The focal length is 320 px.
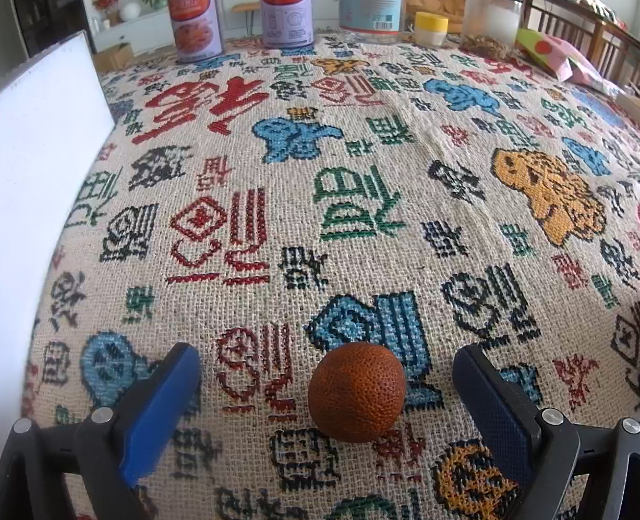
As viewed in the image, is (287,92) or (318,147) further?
(287,92)

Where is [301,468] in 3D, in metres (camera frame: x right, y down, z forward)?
(-0.006, 0.069, 0.091)

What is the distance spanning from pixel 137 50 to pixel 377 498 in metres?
3.041

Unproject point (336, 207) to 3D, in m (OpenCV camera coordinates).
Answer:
(0.008, -0.026, 0.161)

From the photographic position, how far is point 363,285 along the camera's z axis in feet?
0.434

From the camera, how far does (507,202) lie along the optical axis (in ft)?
0.533

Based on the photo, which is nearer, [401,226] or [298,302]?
[298,302]

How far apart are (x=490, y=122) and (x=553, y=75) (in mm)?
278

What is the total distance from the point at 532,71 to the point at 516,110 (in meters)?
0.202

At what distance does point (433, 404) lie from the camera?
0.102 m

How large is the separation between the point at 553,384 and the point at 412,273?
80mm

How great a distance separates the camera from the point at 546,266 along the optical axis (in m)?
0.136

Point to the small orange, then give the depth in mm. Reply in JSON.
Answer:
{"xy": [356, 391], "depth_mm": 81}

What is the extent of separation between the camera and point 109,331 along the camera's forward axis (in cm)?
11.9

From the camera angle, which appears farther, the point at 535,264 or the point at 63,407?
the point at 535,264

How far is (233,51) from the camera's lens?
0.340 metres

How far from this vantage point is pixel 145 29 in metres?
1.833

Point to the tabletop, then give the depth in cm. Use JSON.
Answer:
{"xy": [379, 164], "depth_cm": 18.2}

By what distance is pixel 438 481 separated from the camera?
0.278 ft
